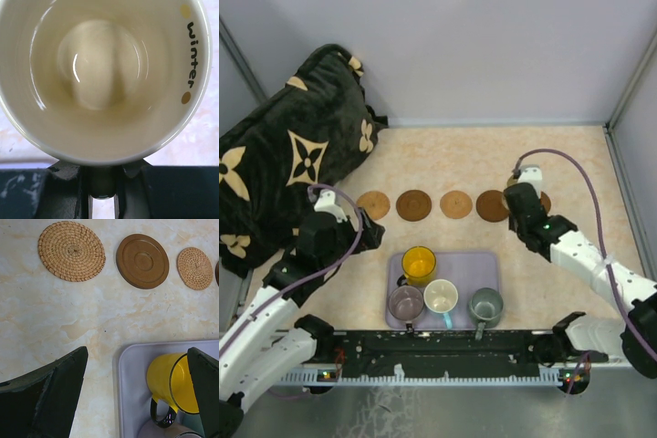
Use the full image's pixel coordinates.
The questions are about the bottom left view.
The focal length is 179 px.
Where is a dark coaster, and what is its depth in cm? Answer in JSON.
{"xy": [143, 261], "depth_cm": 34.6}
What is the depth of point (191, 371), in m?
0.14
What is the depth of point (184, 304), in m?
0.38
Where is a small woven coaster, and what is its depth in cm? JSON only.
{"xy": [194, 268], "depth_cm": 39.4}
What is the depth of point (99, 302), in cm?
30.9
